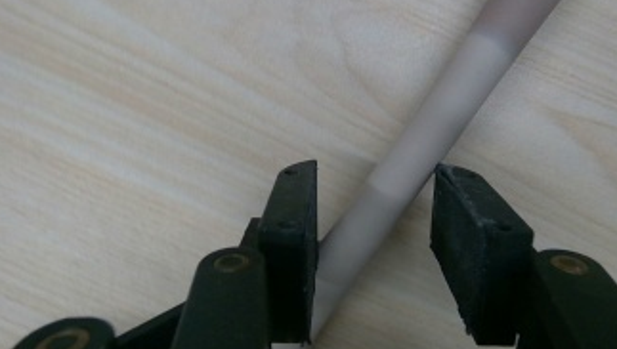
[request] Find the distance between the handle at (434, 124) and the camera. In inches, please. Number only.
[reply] 3.7
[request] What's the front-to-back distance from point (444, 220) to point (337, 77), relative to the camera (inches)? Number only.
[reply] 1.5
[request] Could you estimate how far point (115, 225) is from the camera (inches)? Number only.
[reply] 5.0
